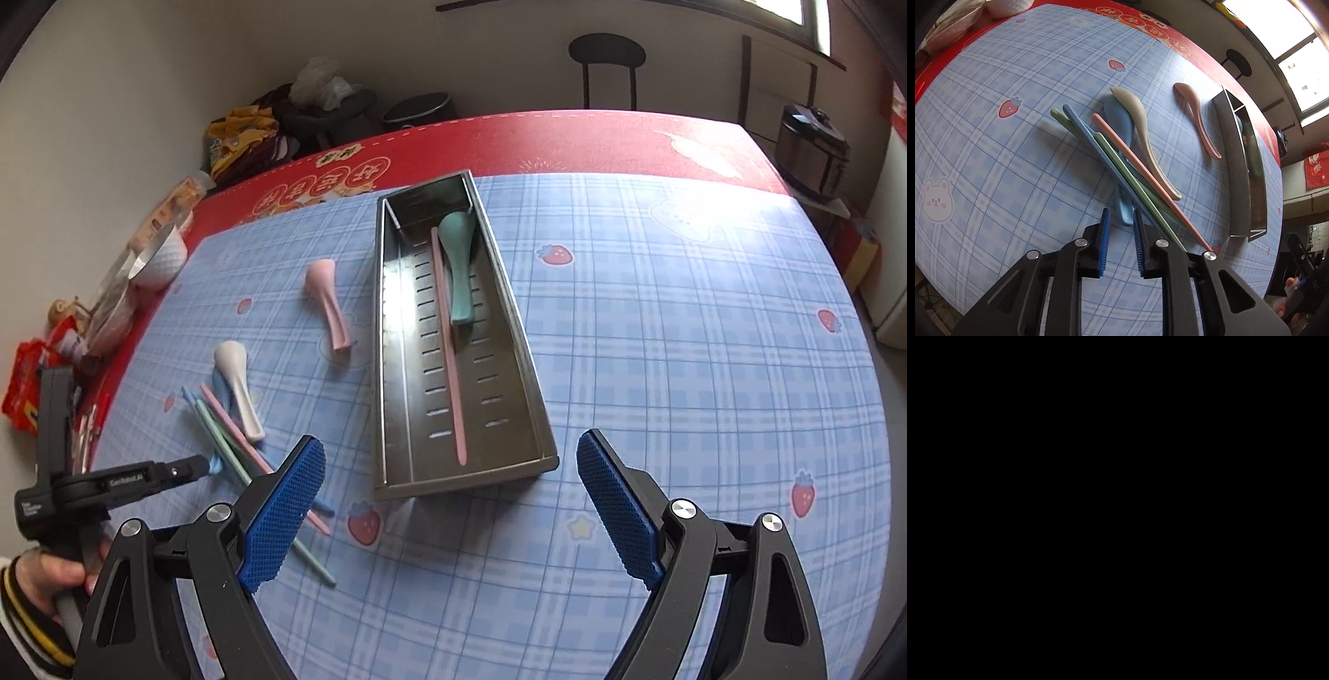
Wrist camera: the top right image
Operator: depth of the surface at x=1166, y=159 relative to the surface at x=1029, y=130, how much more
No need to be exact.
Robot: Looks like 2 inches.
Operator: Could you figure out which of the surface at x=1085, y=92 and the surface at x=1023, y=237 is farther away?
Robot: That's the surface at x=1085, y=92.
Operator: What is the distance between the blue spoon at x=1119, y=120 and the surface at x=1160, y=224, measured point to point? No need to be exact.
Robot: Roughly 4 inches.
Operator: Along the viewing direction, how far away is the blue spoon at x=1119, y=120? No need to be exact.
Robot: It's about 6 inches away.
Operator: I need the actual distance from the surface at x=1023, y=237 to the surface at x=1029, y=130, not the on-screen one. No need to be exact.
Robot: About 4 inches, straight-line.
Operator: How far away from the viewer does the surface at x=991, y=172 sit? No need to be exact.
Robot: Estimated at 5 inches.
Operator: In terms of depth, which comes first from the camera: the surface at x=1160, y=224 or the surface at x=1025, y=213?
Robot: Looks like the surface at x=1025, y=213.
